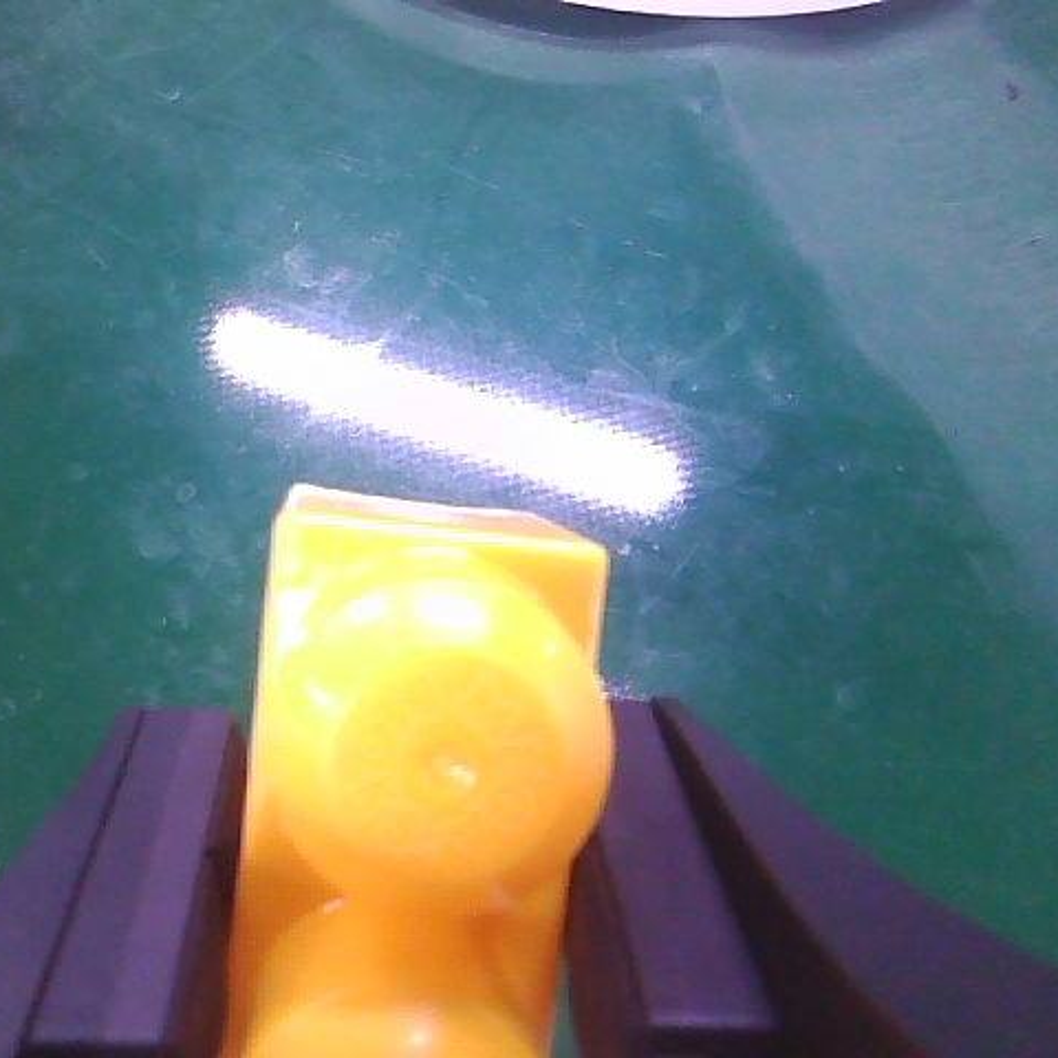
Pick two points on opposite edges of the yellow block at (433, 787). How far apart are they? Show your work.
Actual size ~ 3.0 cm
Endpoints: (249, 769), (600, 804)
Size in the image = sqrt((600 - 249)**2 + (804 - 769)**2) = 353 px
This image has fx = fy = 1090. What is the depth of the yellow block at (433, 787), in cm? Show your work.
Depth = focal length * actual size / size in the image = 1090 * 3.0 / 353 = 9.3 cm
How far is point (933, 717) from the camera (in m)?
0.38
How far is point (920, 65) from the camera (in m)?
0.55
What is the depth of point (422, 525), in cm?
10.4
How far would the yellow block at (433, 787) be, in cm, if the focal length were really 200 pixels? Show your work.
Depth = focal length * actual size / size in the image = 200 * 3.0 / 353 = 1.7 cm
